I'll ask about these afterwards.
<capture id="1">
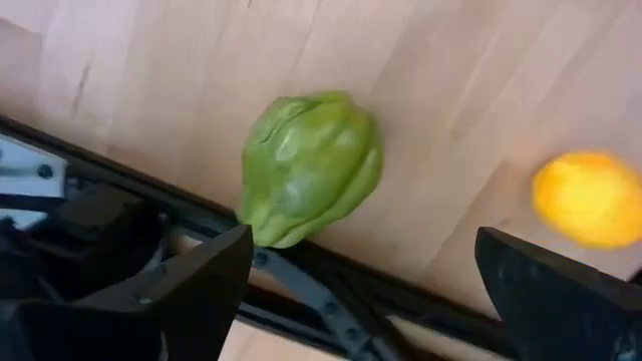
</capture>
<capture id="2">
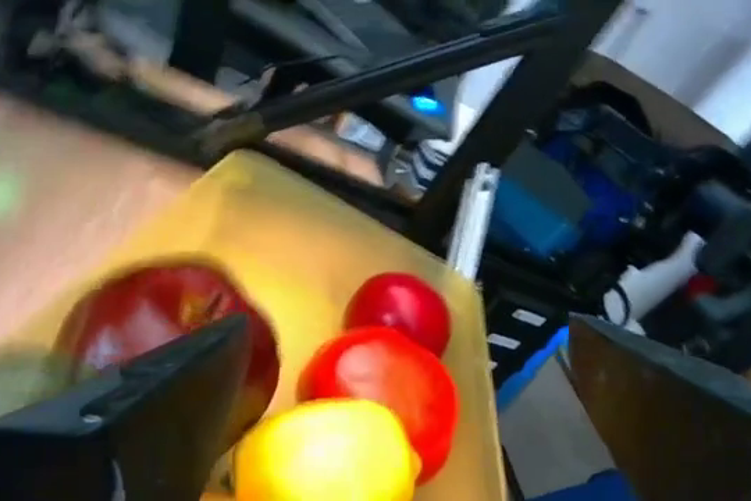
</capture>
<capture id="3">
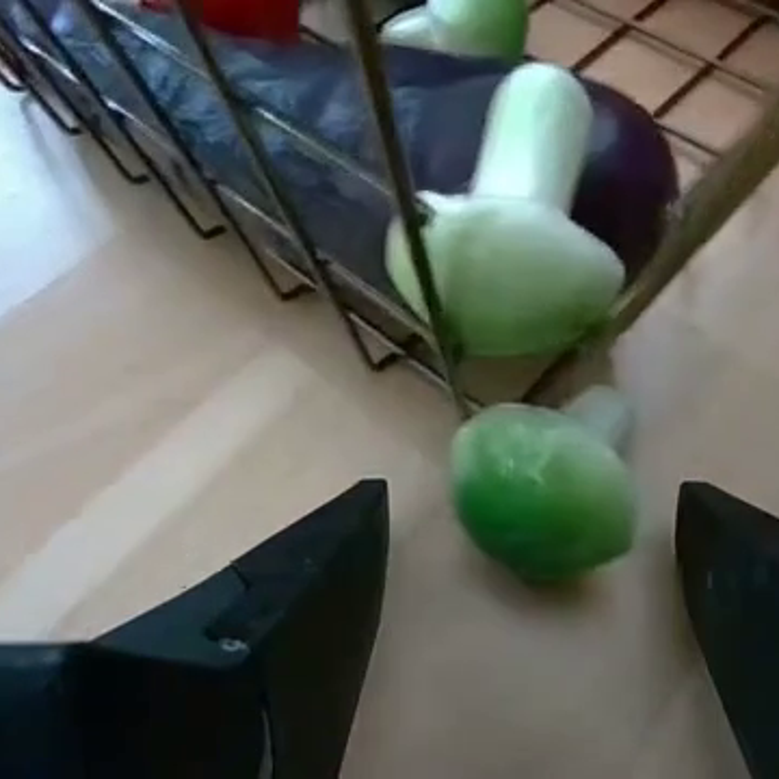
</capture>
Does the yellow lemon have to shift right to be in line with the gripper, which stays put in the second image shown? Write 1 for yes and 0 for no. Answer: 1
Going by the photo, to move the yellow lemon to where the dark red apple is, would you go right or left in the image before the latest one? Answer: Left.
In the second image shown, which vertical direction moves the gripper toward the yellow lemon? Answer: Down.
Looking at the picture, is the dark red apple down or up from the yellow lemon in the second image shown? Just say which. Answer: Up.
